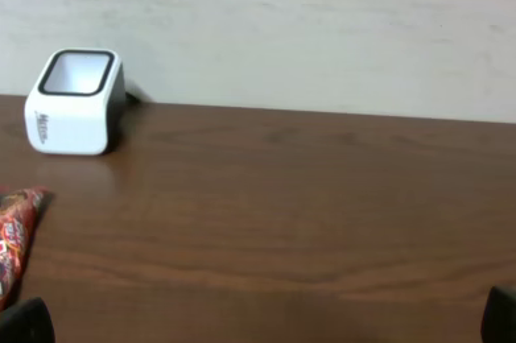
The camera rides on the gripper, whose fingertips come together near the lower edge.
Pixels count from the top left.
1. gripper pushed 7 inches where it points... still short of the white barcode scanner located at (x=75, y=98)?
Yes.
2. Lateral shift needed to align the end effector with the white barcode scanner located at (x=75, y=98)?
Left 20 centimetres.
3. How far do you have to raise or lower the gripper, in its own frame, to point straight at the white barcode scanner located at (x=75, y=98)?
Down 4 centimetres.
